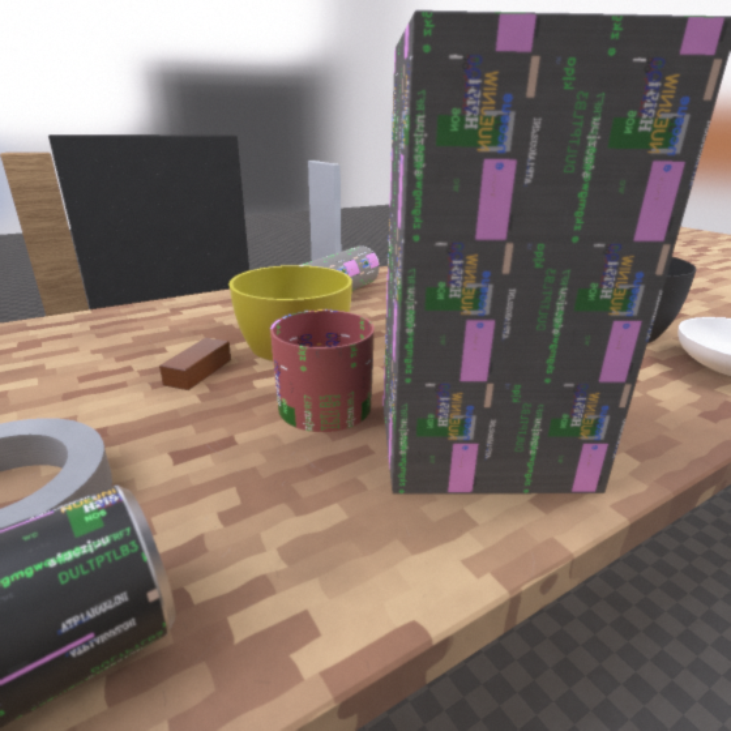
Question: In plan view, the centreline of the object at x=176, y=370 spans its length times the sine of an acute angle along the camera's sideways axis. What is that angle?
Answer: About 19°

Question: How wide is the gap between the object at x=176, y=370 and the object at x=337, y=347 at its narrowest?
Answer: About 7.9 centimetres

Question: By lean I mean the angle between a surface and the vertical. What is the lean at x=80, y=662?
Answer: About 5°

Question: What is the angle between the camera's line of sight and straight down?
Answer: About 64°

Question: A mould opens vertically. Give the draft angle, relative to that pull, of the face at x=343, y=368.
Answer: About 1°

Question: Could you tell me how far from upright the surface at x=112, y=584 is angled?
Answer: About 36°

